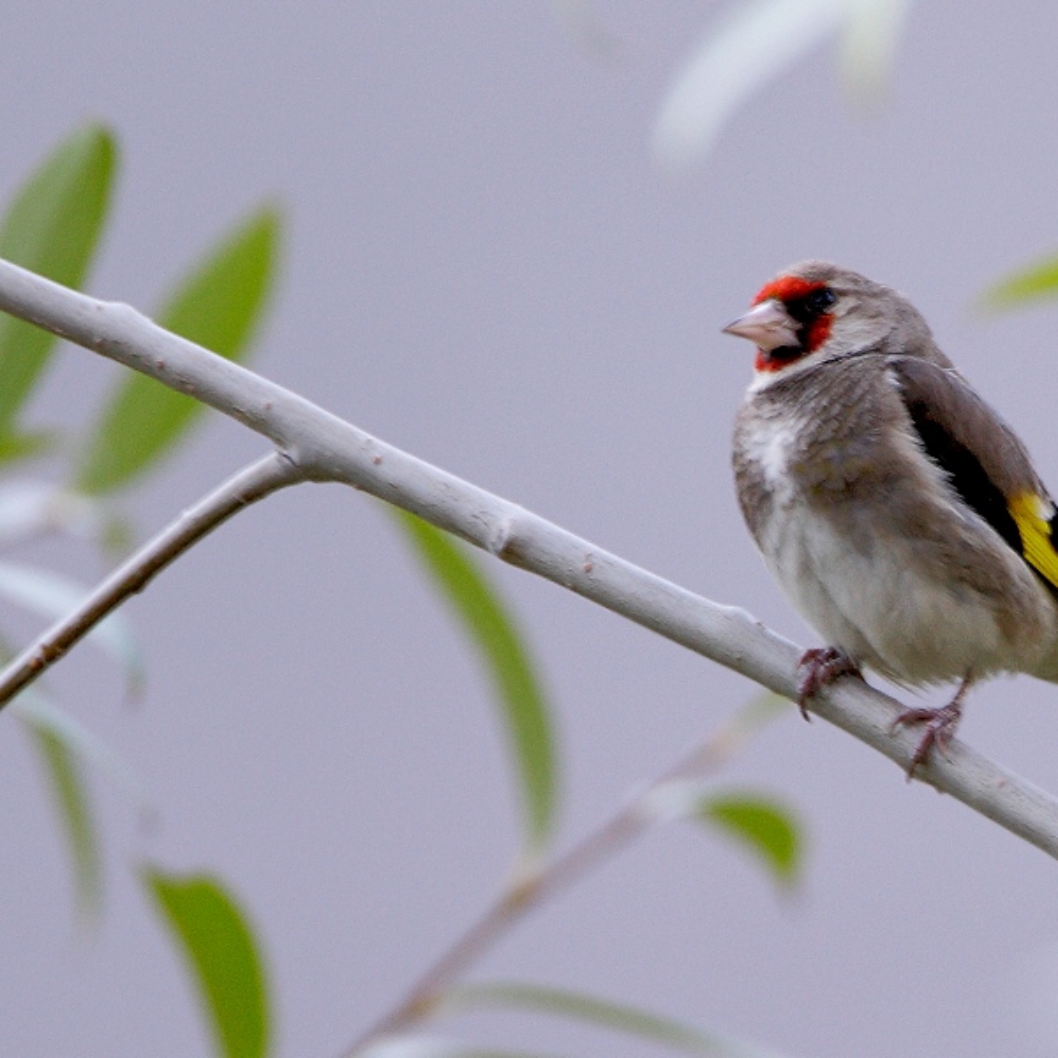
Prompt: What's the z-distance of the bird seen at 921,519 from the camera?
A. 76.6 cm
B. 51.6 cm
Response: B. 51.6 cm

